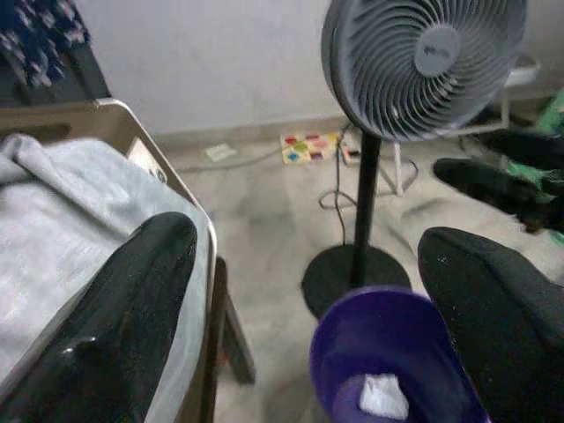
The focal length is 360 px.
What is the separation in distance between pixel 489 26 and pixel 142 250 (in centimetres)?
52.5

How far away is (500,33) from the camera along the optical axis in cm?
45.2

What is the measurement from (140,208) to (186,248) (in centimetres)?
15.7

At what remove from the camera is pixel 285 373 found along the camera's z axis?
2.737 ft

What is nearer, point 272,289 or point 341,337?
point 341,337

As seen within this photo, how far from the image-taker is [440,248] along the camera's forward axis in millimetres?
92

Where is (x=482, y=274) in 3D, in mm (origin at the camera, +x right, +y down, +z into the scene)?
(41, 13, 74)

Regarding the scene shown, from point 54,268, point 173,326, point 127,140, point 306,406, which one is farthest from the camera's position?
point 306,406

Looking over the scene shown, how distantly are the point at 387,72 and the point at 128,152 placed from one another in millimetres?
334

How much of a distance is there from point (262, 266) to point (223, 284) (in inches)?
20.27

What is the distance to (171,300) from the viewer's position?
0.084 meters

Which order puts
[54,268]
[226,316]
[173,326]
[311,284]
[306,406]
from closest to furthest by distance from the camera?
[173,326]
[54,268]
[226,316]
[306,406]
[311,284]

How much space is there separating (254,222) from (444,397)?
70.7 centimetres

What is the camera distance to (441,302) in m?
0.091

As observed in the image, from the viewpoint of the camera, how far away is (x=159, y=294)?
7.6 cm

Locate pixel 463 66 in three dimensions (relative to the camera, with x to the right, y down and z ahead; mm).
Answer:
(235, -190, 472)

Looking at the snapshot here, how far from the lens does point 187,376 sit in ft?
0.753

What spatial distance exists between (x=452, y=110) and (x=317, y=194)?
2.463 ft

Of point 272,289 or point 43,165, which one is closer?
point 43,165

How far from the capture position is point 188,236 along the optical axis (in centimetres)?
9.7

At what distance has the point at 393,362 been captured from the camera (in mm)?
756

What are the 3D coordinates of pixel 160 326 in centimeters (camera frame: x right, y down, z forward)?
(-2.7, 2.5, 7.8)
